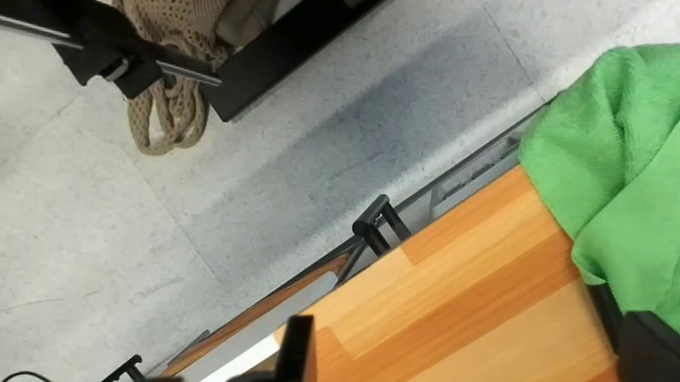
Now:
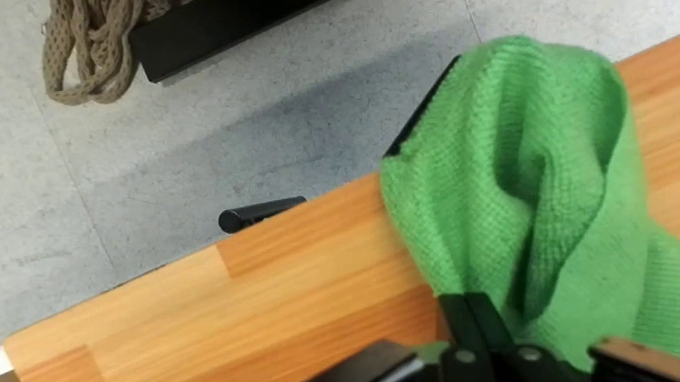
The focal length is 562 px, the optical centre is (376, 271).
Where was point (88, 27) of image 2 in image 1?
[164, 87]
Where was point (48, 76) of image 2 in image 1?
[137, 135]
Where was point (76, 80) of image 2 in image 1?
[160, 134]
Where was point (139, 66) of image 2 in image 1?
[210, 111]
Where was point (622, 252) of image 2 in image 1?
[660, 203]
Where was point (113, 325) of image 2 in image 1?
[342, 310]
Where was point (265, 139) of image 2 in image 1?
[327, 149]
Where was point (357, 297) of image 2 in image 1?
[496, 261]
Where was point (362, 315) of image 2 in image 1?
[501, 271]
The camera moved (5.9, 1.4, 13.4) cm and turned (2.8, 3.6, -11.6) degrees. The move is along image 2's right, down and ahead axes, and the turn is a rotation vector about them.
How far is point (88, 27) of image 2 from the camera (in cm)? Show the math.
Same point in image 1: (164, 87)
Lens distortion: small
With the camera's turn undone = (164, 87) rotated by (-2.8, -3.6, 11.6) degrees = (166, 70)
Parallax in x = 166 − 88 = 78 px
Pixels from centre = 166 − 376 = -210 px
Depth = (focal length × move right − pixels from centre × move ahead) / parallax = (562 × 5.9 − (-210) × 13.4) / 78 = (3315.8 − (-2814)) / 78 = 6129.8 / 78 = 78.6 cm
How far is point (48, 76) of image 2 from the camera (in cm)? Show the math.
Same point in image 1: (137, 135)
Lens distortion: small
With the camera's turn undone = (137, 135) rotated by (-2.8, -3.6, 11.6) degrees = (128, 111)
Parallax in x = 128 − 48 = 80 px
Pixels from centre = 128 − 376 = -248 px
Depth = (focal length × move right − pixels from centre × move ahead) / parallax = (562 × 5.9 − (-248) × 13.4) / 80 = (3315.8 − (-3323.2)) / 80 = 6639 / 80 = 83.0 cm
